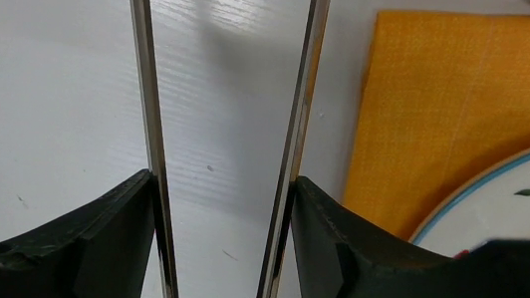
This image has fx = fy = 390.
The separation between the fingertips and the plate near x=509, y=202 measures 14.4 centimeters.
